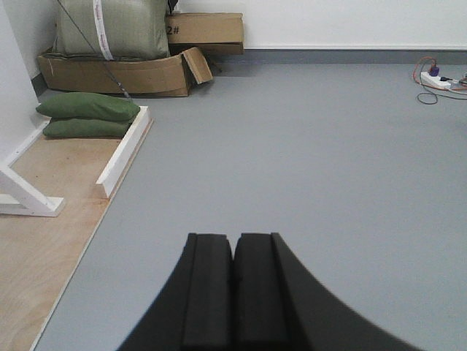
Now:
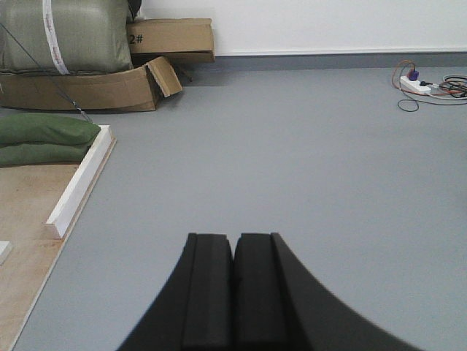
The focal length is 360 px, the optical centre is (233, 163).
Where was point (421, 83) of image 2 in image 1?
[441, 79]
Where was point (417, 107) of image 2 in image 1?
[436, 100]
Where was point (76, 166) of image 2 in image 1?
[119, 140]
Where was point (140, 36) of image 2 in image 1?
[177, 27]
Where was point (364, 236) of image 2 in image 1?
[377, 209]
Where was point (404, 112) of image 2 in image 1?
[423, 105]
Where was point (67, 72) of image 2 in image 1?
[111, 57]
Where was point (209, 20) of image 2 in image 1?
[240, 14]
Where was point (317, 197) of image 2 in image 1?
[335, 175]
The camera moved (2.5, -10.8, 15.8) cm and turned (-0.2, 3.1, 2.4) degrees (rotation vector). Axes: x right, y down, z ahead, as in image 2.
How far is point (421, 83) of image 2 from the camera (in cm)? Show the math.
Same point in image 1: (441, 79)
Lens distortion: small
With the camera's turn undone = (441, 79) rotated by (0.2, -3.1, -2.4) degrees = (412, 72)
Disparity in y = 72 − 83 = -11 px
Pixels from centre = 72 − 163 = -91 px
Depth = (focal length × move down − pixels from centre × move ahead) ÷ disparity = (360 × (-10.8) − (-91) × 15.8) ÷ (-11) = (-3888 − (-1437.8)) ÷ (-11) = -2450.2 ÷ (-11) = 222.7 cm
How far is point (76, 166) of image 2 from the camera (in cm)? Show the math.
Same point in image 1: (119, 140)
Lens distortion: small
With the camera's turn undone = (119, 140) rotated by (0.2, -3.1, -2.4) degrees = (96, 144)
Disparity in y = 144 − 166 = -22 px
Pixels from centre = 144 − 163 = -19 px
Depth = (focal length × move down − pixels from centre × move ahead) ÷ disparity = (360 × (-10.8) − (-19) × 15.8) ÷ (-22) = (-3888 − (-300.2)) ÷ (-22) = -3587.8 ÷ (-22) = 163.1 cm
